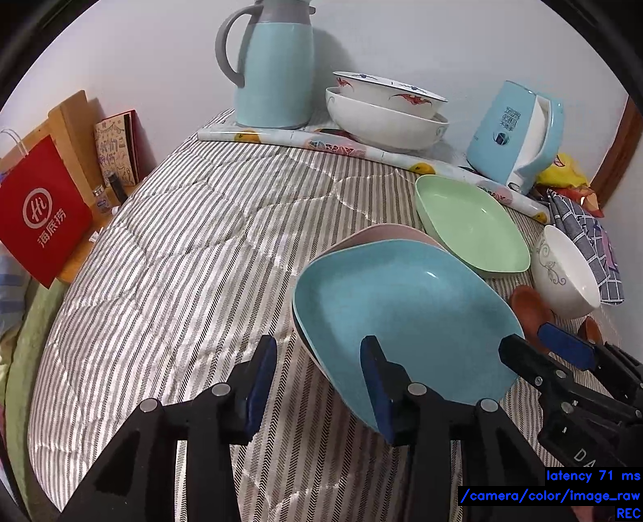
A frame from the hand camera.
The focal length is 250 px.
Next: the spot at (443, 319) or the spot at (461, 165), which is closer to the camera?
The spot at (443, 319)
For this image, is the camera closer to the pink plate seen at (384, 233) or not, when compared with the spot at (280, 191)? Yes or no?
Yes
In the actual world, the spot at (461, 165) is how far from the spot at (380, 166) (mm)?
Approx. 186mm
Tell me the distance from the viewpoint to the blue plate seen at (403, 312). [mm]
Approx. 165mm
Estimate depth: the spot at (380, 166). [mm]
Approx. 315mm
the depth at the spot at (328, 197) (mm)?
Approx. 260mm
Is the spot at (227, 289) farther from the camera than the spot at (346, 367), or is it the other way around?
The spot at (227, 289)
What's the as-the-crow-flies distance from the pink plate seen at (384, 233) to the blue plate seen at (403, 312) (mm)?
Approx. 63mm
